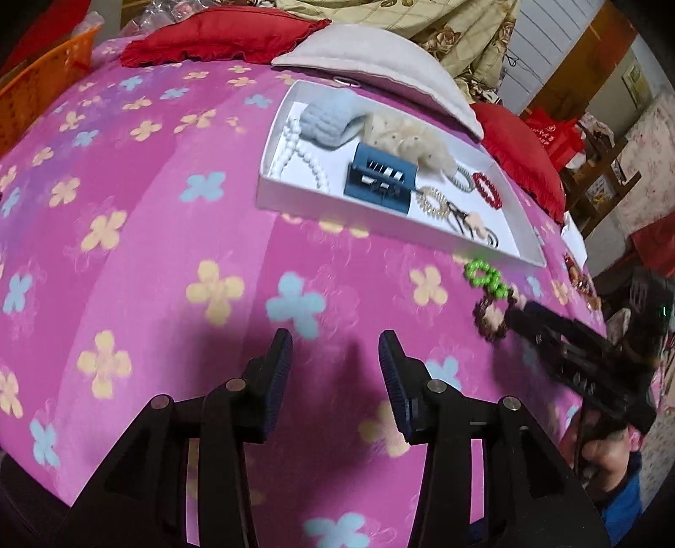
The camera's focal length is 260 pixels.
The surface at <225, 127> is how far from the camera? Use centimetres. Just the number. 22.1
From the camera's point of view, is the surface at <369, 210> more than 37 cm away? no
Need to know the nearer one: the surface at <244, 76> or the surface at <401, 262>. surface at <401, 262>
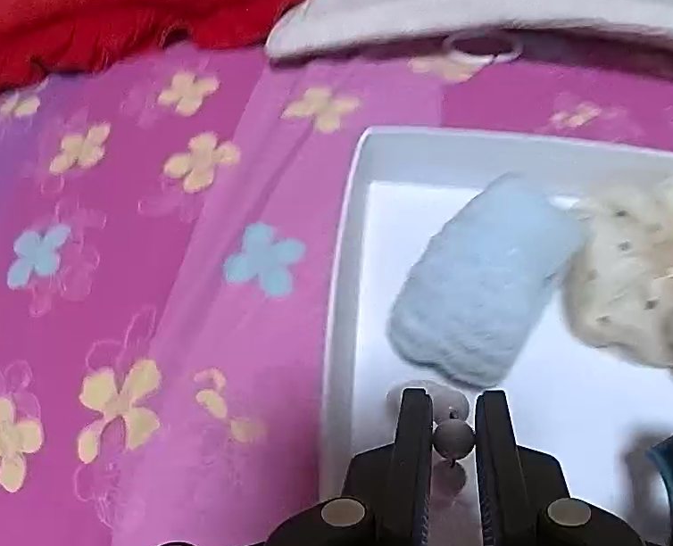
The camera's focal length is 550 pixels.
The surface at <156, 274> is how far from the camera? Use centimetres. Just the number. 24.4
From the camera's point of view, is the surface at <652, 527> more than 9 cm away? yes
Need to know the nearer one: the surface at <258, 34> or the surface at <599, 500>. surface at <599, 500>
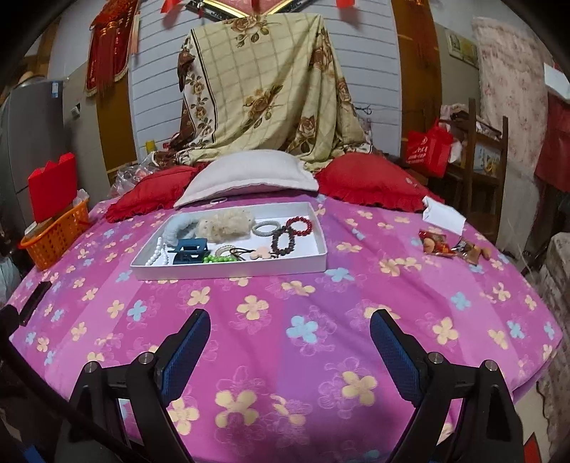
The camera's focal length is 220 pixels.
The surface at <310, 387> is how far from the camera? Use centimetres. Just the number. 18.5
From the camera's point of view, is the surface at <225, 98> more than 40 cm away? yes
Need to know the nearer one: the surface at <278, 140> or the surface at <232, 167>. surface at <232, 167>
